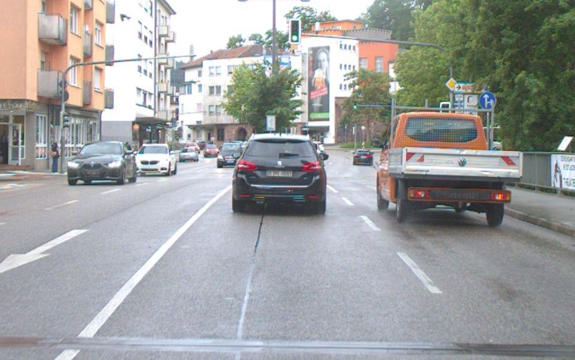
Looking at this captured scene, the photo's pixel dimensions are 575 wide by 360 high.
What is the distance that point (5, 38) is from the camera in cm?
5055

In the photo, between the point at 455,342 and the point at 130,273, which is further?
the point at 130,273

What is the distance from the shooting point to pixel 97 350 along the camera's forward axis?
274 inches

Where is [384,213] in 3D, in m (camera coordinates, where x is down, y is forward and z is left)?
(0.58, 17.99, -1.76)

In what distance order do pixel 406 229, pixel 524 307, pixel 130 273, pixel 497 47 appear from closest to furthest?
pixel 524 307
pixel 130 273
pixel 406 229
pixel 497 47

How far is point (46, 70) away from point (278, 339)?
48.0 metres

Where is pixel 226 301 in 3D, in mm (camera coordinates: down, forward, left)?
(1012, 8700, 534)

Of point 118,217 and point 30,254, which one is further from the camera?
point 118,217

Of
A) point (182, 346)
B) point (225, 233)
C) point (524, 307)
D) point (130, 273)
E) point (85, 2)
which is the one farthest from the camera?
point (85, 2)

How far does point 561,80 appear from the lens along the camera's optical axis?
38280 mm

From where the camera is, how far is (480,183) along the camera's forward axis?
17.7 meters

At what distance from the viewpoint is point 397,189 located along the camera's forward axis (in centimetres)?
1801

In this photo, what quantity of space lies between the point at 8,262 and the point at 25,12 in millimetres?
42079

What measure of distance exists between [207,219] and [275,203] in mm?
3916

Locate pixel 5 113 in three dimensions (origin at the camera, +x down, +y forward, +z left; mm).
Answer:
(-3407, 52906, 15080)

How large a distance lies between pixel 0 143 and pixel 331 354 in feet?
180

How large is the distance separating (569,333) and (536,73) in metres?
29.9

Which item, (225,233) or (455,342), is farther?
(225,233)

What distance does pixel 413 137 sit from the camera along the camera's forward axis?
59.0ft

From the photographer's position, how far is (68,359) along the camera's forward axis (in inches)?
256

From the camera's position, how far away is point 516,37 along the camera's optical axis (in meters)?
37.3

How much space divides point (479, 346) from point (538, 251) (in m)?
5.50

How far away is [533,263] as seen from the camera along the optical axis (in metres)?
11.5
